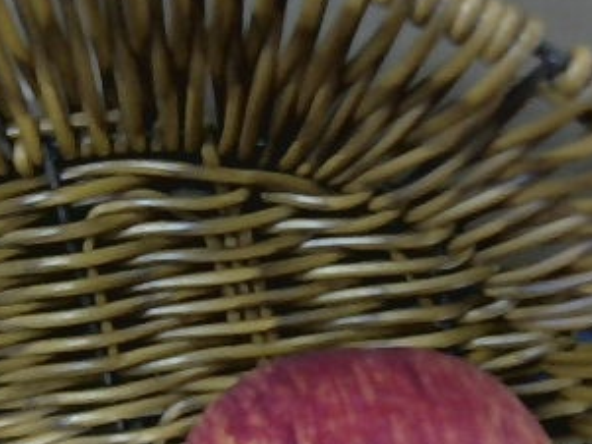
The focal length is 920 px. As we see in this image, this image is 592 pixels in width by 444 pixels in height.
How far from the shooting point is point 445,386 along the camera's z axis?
0.503 ft

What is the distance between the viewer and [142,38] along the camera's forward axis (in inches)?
6.56

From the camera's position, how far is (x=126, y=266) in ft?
0.624

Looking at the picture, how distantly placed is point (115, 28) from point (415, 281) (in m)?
0.080

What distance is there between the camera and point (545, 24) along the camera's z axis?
186mm

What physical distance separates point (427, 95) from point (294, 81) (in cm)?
2.5

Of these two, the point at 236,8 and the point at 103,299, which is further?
the point at 103,299

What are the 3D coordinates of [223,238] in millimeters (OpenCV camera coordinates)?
(-15, 4, 192)

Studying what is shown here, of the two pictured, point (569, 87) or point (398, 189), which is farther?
point (398, 189)

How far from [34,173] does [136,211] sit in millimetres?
22

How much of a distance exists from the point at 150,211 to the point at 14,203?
2.7cm

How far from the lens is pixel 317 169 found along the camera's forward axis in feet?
0.627

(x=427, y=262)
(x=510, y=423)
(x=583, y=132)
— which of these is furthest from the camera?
(x=427, y=262)

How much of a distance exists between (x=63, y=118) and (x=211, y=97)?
2.9cm

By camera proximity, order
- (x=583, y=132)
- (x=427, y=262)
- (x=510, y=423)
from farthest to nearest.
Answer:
(x=427, y=262) > (x=583, y=132) > (x=510, y=423)

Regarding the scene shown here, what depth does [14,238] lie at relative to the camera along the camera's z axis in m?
0.185

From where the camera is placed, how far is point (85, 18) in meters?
0.164

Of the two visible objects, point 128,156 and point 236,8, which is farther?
point 128,156

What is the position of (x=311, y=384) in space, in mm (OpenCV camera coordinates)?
(3, 27, 154)

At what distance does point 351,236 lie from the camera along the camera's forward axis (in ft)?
0.632

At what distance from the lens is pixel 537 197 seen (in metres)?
0.183

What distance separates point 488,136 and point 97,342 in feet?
0.294

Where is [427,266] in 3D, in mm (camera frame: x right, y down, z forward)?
(28, 9, 196)
